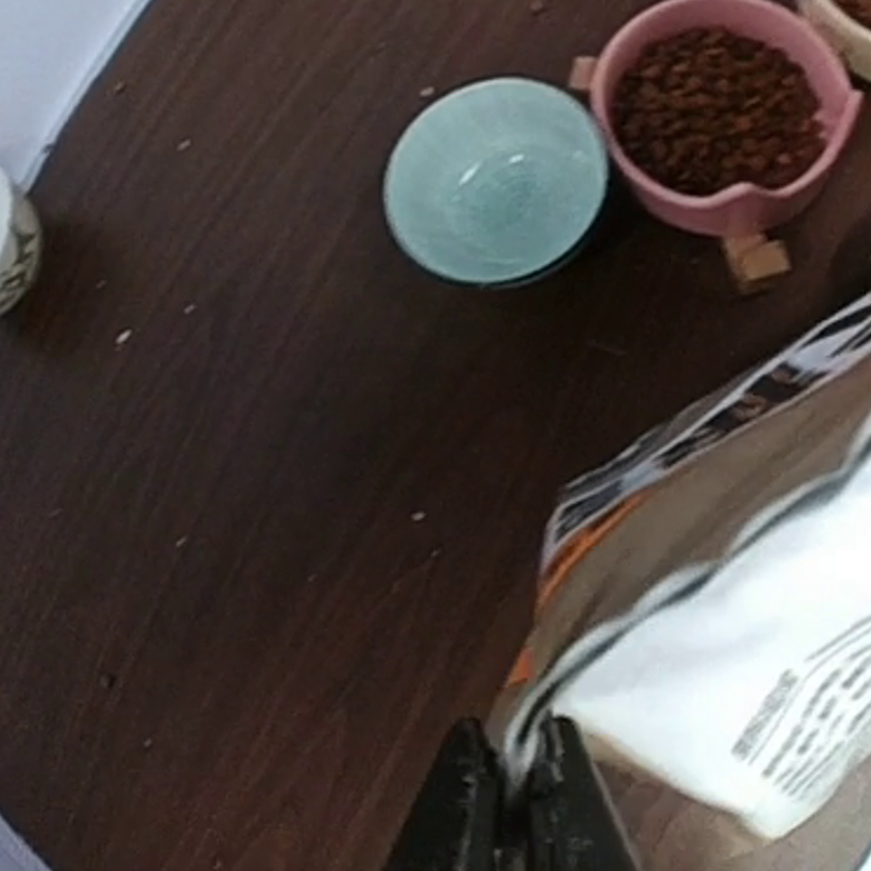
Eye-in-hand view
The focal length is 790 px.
Would the teal bowl at 497,173 remain out ahead of the end effector after it moves 21 cm forward? True or false? -> True
How far off is the pink bowl at 740,213 from whoever took this picture, in cm? -> About 34.9 cm
Please say whether the pink bowl at 740,213 lies to the right of the robot's hand. True or false? -> True
Determine the left-right offset of the teal bowl at 497,173 from the fingertips. In cm, please. -> Left 0.6 cm
